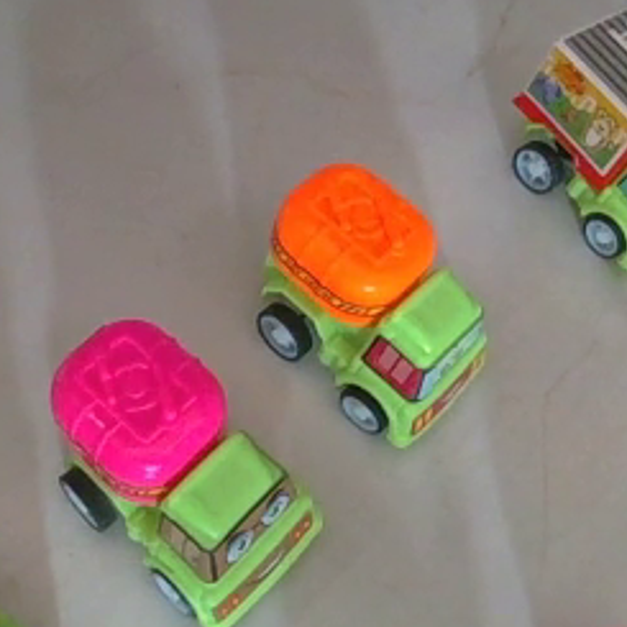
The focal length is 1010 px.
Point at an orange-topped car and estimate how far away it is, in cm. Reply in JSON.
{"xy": [357, 287], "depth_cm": 18.8}
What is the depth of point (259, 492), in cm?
16.9
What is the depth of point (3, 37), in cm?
25.6
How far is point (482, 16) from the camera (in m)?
0.28
